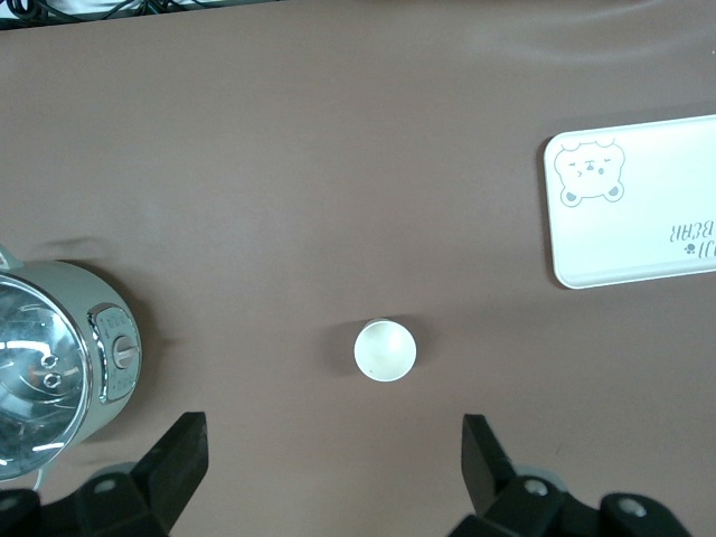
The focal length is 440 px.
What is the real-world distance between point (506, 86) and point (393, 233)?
0.853 feet

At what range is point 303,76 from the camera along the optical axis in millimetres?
598

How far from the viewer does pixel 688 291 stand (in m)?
0.632

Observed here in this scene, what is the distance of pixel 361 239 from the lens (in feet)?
2.019

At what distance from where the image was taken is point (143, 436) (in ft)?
2.057

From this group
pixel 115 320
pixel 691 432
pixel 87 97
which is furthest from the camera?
pixel 691 432

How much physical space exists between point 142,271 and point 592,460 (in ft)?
2.349

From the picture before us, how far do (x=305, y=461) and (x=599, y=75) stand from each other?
69.7 cm

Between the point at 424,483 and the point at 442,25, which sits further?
the point at 424,483

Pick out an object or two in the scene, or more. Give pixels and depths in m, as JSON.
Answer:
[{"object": "bear tray", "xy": [638, 224], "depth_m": 0.621}, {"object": "cup", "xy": [386, 350], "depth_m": 0.586}]

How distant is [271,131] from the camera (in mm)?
602

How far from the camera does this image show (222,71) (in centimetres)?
59.5

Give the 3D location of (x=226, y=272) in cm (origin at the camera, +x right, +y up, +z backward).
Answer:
(-19.1, 0.1, -61.4)

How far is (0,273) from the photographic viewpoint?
1.552ft

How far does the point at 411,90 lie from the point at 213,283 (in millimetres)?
389

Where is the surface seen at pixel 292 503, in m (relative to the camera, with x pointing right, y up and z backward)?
(-0.102, -0.342, -0.639)

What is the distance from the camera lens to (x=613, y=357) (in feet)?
2.086

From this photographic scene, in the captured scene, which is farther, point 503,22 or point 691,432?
point 691,432
